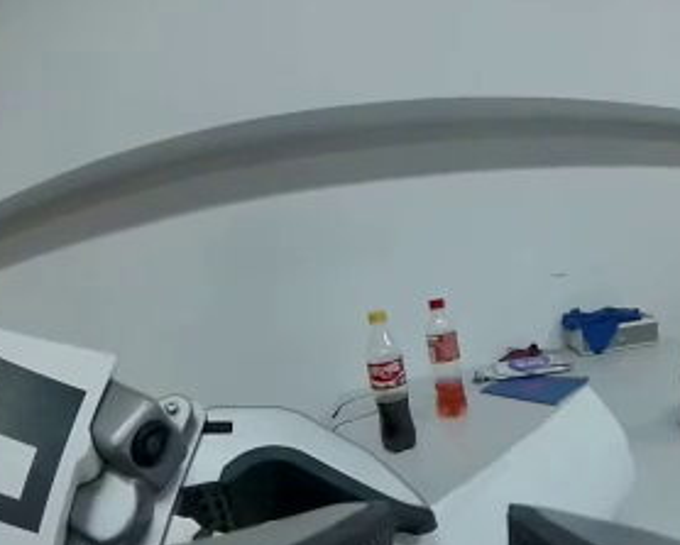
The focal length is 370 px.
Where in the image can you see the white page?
(495, 519)

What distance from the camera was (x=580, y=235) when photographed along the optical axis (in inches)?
40.94

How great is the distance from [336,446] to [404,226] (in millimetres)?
963

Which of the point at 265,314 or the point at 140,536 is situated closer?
the point at 140,536

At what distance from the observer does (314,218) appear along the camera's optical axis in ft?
3.612

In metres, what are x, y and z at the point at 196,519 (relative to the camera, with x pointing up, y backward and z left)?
(-0.103, -0.141, 0.068)

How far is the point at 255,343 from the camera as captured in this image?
1095 mm

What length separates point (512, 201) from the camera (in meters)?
1.062

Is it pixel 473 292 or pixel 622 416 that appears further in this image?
pixel 473 292

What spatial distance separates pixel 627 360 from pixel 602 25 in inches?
42.30

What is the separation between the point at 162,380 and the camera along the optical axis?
111.1 cm

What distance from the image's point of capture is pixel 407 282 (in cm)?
107.3

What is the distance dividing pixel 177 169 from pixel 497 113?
0.976m

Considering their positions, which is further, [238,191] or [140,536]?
[238,191]

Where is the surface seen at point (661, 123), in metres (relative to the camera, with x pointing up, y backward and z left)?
(0.602, -1.001, -1.123)

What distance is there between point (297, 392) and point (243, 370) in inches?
6.78

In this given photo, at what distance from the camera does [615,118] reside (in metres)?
1.010

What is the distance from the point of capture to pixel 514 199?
106.3cm
